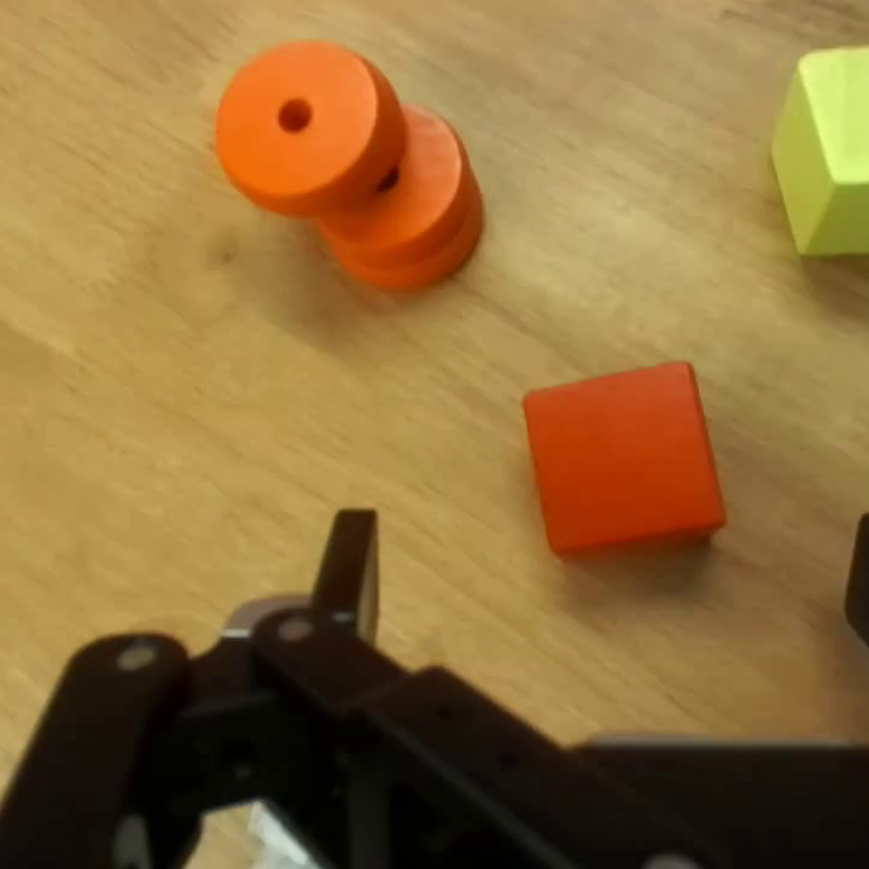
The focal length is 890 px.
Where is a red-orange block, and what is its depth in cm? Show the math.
Location: (617, 426)
Opposite edges: (537, 480), (708, 445)
Size in the image = √((708 - 537)² + (480 - 445)²) = 175 px
Actual size ≈ 3.2 cm
Depth = focal length × actual size / size in the image = 890 × 3.2 / 175 = 16.3 cm
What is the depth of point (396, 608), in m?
0.20
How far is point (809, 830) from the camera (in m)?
0.08
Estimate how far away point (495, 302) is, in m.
0.21
